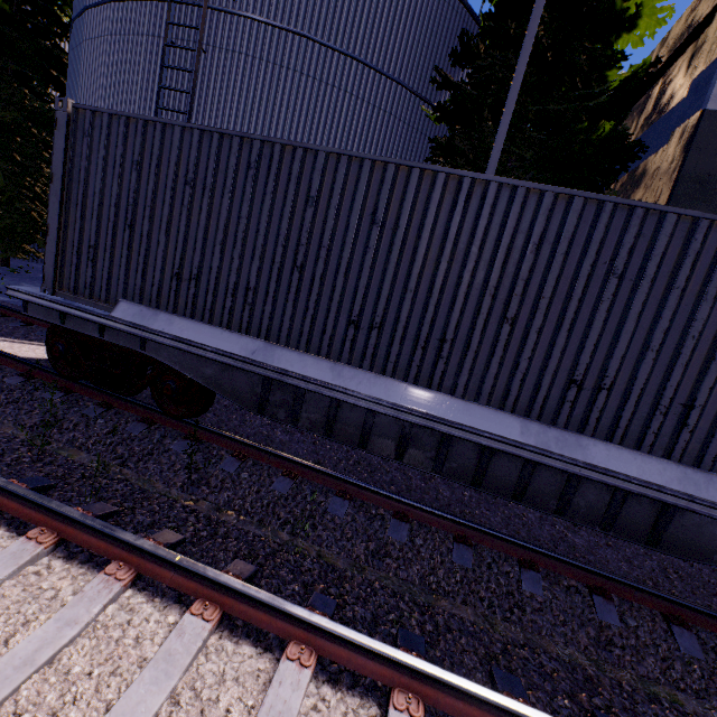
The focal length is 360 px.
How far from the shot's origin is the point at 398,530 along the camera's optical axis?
4.30m

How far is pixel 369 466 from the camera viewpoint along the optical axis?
18.7 feet

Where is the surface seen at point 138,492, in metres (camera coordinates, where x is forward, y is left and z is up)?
(4.02, 2.47, -1.50)

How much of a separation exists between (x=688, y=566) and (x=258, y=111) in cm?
1330

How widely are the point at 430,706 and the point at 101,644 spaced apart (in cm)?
227

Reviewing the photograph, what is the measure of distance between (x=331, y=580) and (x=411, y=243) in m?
3.60

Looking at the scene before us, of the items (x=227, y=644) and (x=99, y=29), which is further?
(x=99, y=29)

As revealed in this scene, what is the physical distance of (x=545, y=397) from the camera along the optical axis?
391 centimetres

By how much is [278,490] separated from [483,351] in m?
3.03

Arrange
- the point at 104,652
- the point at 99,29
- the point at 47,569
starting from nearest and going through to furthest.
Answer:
the point at 104,652
the point at 47,569
the point at 99,29

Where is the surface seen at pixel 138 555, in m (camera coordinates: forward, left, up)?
(2.90, 1.78, -1.59)

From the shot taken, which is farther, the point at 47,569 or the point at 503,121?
the point at 503,121

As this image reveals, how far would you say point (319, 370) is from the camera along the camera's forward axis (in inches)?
171

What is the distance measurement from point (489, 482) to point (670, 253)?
9.70 ft

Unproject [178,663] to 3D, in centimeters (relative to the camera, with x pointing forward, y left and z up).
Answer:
(232, 116, -198)

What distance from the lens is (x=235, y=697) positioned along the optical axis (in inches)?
89.0

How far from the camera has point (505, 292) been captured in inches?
154

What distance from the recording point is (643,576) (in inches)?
181

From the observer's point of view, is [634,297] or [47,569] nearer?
[47,569]

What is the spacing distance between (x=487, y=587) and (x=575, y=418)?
2.05 metres

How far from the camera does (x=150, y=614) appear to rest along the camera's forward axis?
2.63 metres

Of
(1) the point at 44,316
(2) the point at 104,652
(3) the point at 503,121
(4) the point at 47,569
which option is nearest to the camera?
(2) the point at 104,652

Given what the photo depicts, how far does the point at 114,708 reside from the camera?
204 cm
